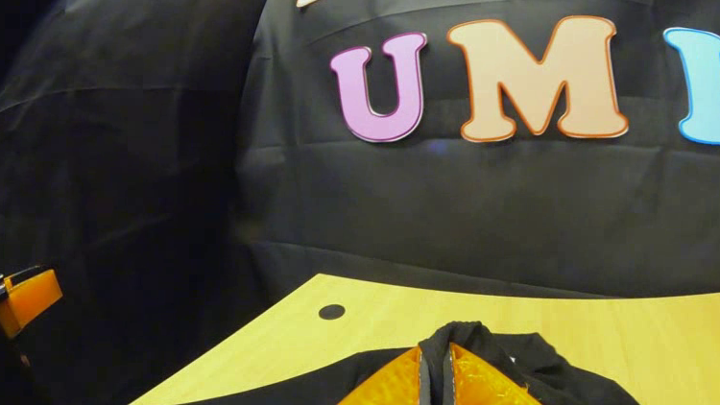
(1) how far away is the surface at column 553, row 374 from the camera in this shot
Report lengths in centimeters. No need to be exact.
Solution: 29
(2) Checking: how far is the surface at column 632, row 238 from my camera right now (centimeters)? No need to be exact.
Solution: 48
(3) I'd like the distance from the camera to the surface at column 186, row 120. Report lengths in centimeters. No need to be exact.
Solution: 82
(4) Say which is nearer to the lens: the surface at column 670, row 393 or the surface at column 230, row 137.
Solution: surface at column 670, row 393
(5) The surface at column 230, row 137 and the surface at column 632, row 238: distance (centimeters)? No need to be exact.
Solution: 121
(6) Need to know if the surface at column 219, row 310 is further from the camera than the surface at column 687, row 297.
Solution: yep
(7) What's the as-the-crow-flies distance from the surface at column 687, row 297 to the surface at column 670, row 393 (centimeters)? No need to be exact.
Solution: 32
